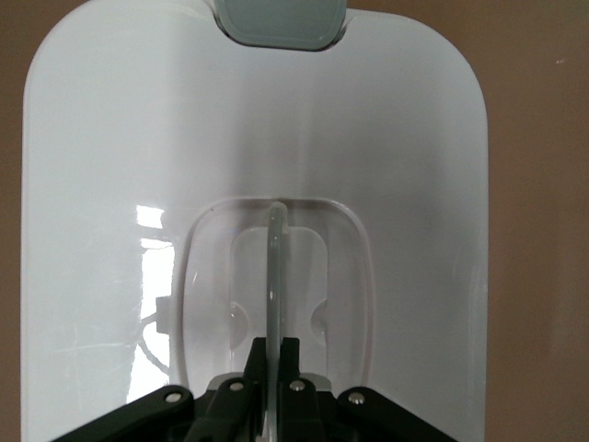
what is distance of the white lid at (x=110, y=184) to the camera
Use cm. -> 20.1 centimeters
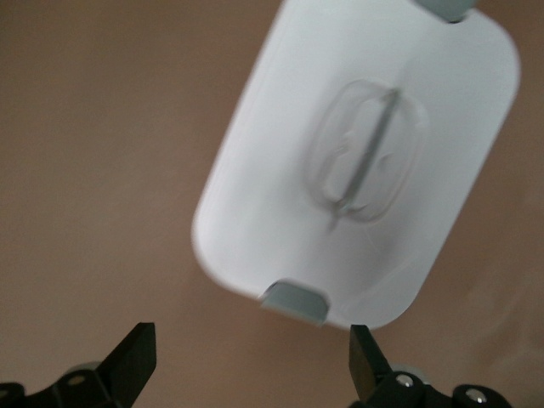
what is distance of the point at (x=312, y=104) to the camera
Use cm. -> 29.5 centimeters
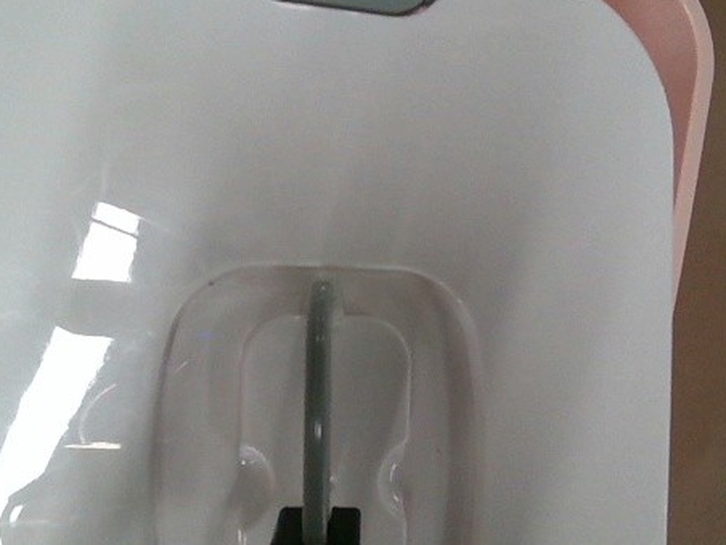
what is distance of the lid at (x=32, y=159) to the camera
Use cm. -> 16.9 centimeters
